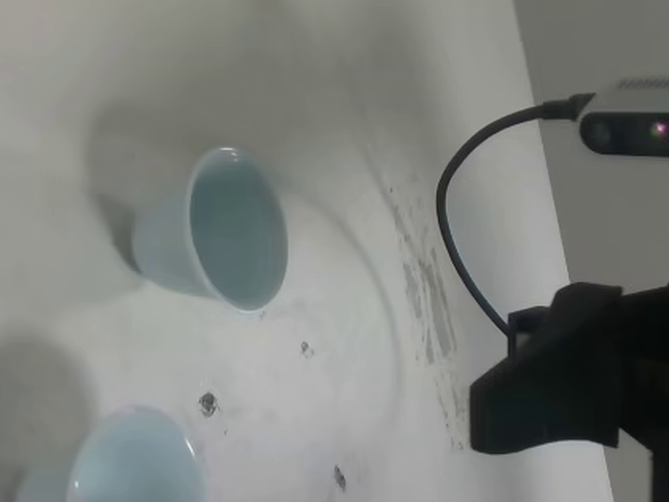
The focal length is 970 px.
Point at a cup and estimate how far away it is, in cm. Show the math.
Location: (209, 241)
Endpoints: (174, 191), (271, 297)
Size in the image = √((271 − 174)² + (297 − 191)²) = 144 px
Real size ≈ 5.2 cm
Depth = focal length × real size / size in the image = 970 × 5.2 / 144 = 35.0 cm
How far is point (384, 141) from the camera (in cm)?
53.7
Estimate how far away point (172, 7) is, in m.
0.384
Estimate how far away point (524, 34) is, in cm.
80.2
